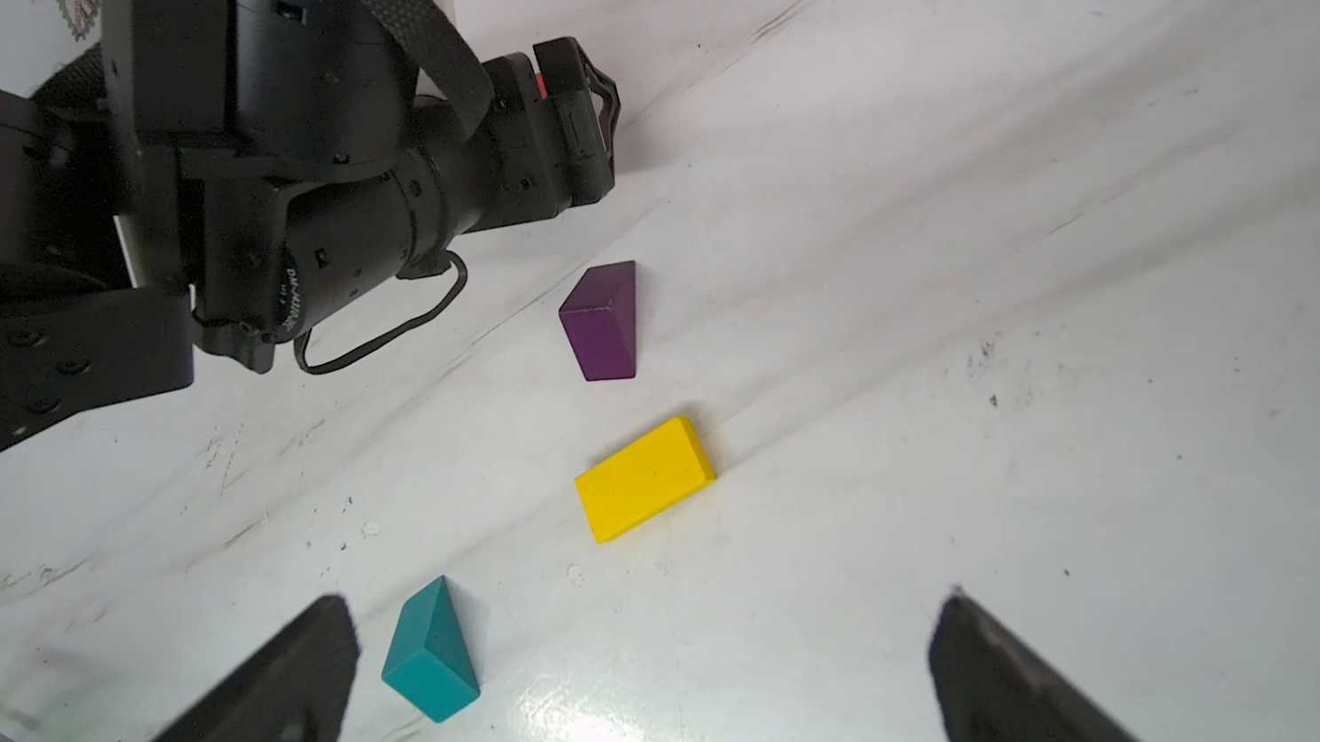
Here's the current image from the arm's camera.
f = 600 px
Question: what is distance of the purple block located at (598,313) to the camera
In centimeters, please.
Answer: 28.4 centimeters

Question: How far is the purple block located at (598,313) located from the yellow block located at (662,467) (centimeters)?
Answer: 7.3 centimeters

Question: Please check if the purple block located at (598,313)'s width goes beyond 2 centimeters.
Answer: yes

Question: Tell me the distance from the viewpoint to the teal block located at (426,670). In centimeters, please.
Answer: 28.6 centimeters

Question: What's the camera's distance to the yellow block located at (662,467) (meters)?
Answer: 0.267 meters

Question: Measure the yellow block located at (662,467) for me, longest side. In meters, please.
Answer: 0.063 meters

